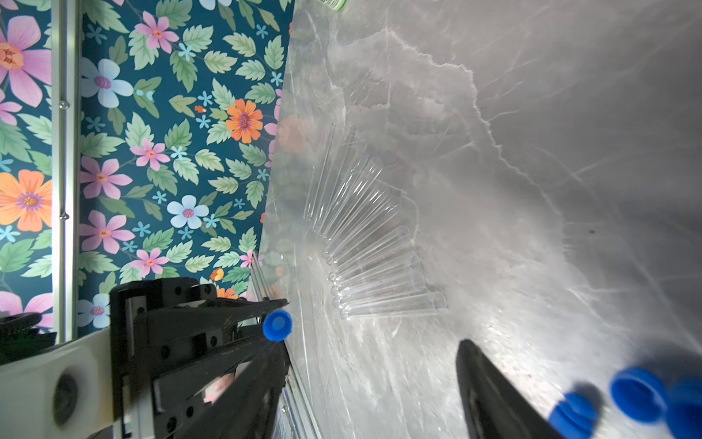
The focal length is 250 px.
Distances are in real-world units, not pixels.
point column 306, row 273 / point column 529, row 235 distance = 33.1 cm
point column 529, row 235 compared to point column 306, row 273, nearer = point column 529, row 235
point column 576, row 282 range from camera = 12.6 cm
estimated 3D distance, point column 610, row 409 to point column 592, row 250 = 6.8 cm
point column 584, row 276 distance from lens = 12.3 cm
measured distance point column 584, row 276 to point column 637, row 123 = 7.0 cm
